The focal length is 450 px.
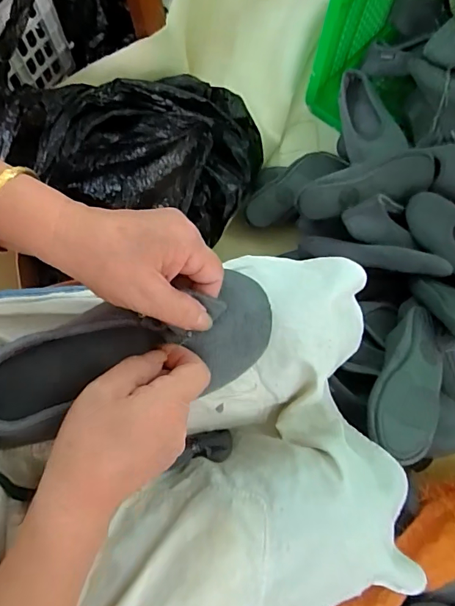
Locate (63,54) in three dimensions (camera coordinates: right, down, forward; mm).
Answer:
(-336, -508, 893)

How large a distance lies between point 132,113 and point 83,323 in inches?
17.62

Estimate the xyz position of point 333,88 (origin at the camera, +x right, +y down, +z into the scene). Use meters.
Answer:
(0.214, -0.441, 0.914)

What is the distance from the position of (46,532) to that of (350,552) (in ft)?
0.72

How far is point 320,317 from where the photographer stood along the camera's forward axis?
0.37 m

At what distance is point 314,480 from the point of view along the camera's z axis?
36.5 cm

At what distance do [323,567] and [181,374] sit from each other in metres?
0.18

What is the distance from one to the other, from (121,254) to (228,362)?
120mm

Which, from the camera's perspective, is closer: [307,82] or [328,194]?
[328,194]

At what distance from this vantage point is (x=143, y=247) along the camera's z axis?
28.0 centimetres

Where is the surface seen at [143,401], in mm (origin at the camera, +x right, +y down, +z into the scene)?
(-53, 62, 282)

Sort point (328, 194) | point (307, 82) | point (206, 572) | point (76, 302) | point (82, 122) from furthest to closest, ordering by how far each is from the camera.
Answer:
point (307, 82) > point (328, 194) > point (82, 122) > point (76, 302) > point (206, 572)

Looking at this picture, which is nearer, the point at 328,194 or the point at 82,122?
the point at 82,122

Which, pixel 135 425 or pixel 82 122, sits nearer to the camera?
pixel 135 425

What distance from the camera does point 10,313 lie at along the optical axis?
382 mm

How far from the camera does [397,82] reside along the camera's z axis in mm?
968

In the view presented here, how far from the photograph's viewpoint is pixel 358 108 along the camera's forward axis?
0.83 meters

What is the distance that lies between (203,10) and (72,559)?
113.8cm

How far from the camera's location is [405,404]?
57.3 cm

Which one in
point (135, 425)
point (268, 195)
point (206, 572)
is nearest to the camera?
point (135, 425)

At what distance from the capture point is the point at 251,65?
1006 mm

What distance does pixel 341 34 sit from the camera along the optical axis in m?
0.83

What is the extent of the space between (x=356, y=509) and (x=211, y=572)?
11.9 centimetres
